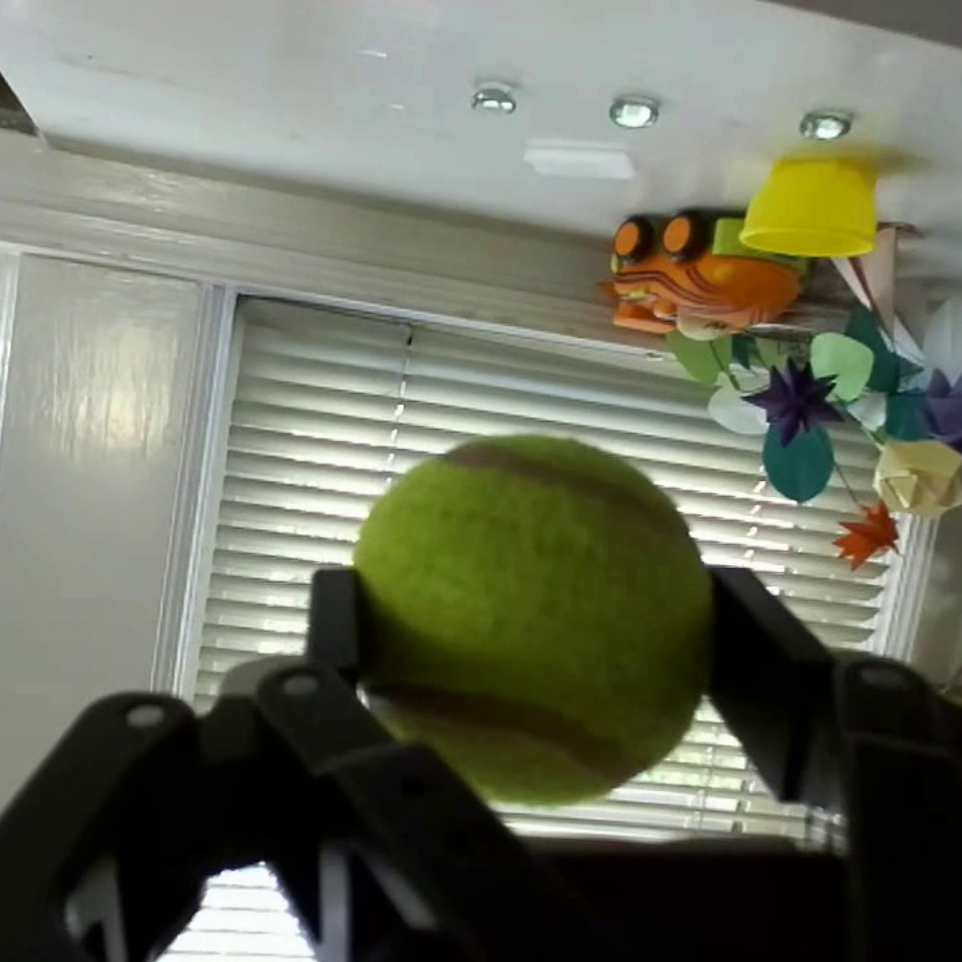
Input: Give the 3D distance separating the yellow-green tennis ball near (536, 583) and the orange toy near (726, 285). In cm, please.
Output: 50 cm
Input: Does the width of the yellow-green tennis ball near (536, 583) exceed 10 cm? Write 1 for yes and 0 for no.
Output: 0
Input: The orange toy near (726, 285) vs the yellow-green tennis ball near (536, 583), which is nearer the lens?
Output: the yellow-green tennis ball
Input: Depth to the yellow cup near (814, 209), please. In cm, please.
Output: 44 cm
